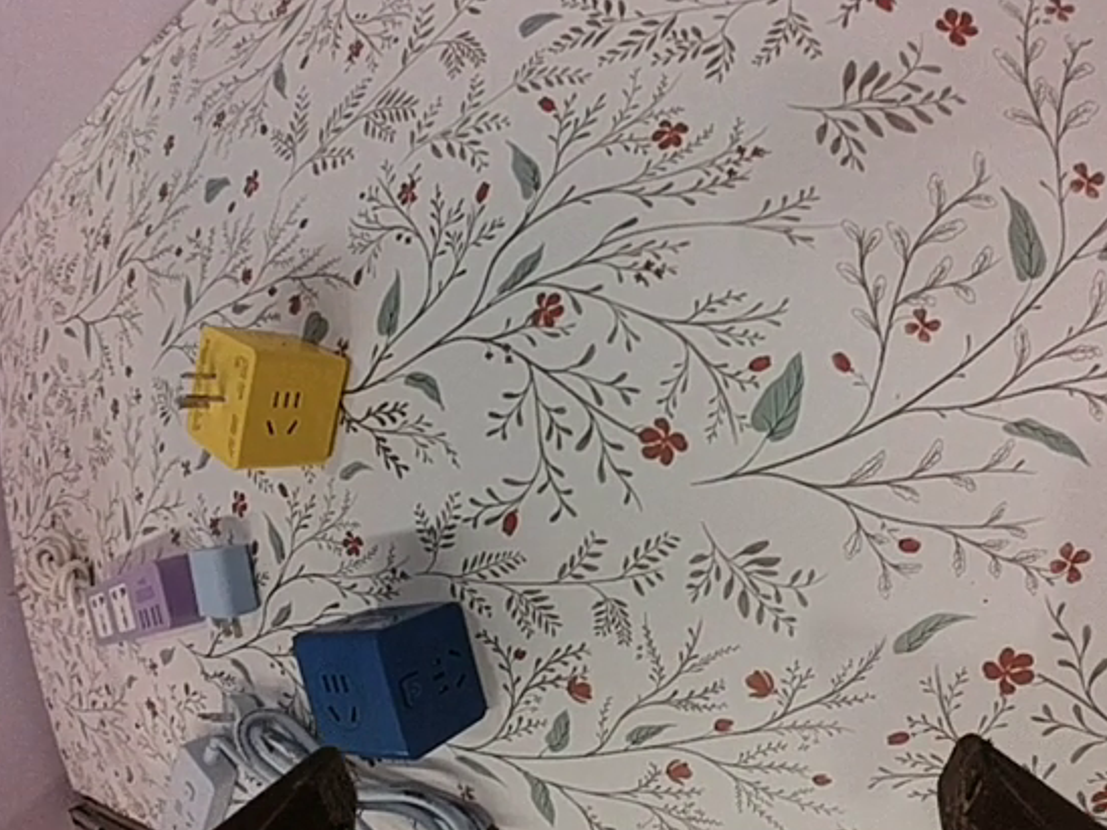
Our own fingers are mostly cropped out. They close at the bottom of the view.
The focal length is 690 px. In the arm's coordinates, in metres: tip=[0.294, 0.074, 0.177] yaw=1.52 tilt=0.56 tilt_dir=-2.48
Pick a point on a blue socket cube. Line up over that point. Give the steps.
Blue socket cube: pixel (390, 677)
Where the gripper would land: (817, 568)
Offset right in the picture ≈ -0.159 m
Offset up in the picture ≈ -0.045 m
Picture right, in the arm's axes = (cos(yaw), sin(yaw)) = (cos(1.52), sin(1.52)) = (0.051, 0.999)
Picture up, in the arm's axes = (-sin(yaw), cos(yaw)) = (-0.999, 0.051)
Move = offset right × picture right + offset up × picture up = -0.159 × (0.051, 0.999) + (-0.045) × (-0.999, 0.051) = (0.037, -0.161) m
New position = tip + move = (0.294, 0.074) + (0.037, -0.161) = (0.331, -0.087) m
Distance to move = √(0.037² + (-0.161)²) = 0.165 m
Lined up already (within 0.02 m)? 0.165 ≥ 0.02, so no
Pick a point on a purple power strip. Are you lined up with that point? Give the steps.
Purple power strip: pixel (148, 600)
Where the gripper would land: (817, 568)
Offset right in the picture ≈ -0.424 m
Offset up in the picture ≈ -0.056 m
Picture right, in the arm's axes = (cos(yaw), sin(yaw)) = (cos(1.52), sin(1.52)) = (0.051, 0.999)
Picture up, in the arm's axes = (-sin(yaw), cos(yaw)) = (-0.999, 0.051)
Move = offset right × picture right + offset up × picture up = -0.424 × (0.051, 0.999) + (-0.056) × (-0.999, 0.051) = (0.034, -0.426) m
New position = tip + move = (0.294, 0.074) + (0.034, -0.426) = (0.328, -0.352) m
Distance to move = √(0.034² + (-0.426)²) = 0.427 m
Lined up (within 0.02 m)? 0.427 ≥ 0.02, so no
